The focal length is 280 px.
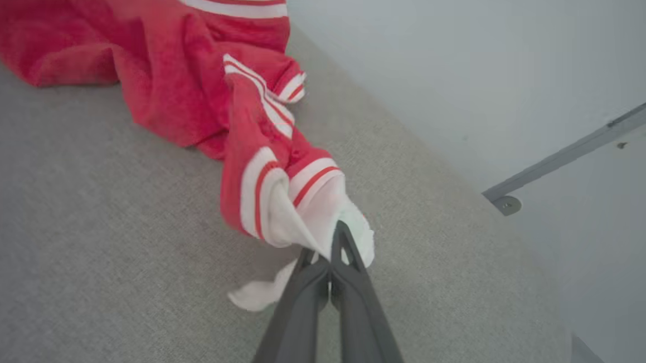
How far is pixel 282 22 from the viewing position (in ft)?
0.748

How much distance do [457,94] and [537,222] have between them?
0.313 m

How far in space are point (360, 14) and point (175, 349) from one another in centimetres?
44.8

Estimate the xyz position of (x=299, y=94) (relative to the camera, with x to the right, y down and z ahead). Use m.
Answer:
(-0.020, -0.076, 0.240)

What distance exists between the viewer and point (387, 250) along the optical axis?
234 mm

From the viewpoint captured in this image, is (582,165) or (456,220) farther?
(582,165)

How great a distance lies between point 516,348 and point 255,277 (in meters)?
0.257

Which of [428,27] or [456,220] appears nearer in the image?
[456,220]

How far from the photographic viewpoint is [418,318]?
22.1 cm

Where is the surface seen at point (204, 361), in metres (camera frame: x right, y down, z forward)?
(-0.070, 0.107, 0.161)

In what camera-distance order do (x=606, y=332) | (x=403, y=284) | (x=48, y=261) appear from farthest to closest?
(x=606, y=332)
(x=403, y=284)
(x=48, y=261)

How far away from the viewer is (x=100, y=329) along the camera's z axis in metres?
0.151

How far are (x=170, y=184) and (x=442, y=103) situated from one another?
1.319ft

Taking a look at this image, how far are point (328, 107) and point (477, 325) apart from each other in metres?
0.248

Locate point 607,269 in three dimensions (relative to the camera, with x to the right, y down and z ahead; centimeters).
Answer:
(55.0, 17.1, 50.2)

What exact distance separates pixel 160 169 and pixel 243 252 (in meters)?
0.082

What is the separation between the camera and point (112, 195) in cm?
17.6

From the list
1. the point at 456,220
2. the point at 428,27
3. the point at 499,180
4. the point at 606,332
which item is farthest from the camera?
the point at 606,332

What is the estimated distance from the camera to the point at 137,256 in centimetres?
16.9

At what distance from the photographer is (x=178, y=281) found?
0.171m

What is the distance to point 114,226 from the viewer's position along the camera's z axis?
170 mm

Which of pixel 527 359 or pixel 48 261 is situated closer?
pixel 48 261

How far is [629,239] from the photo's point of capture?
0.443m
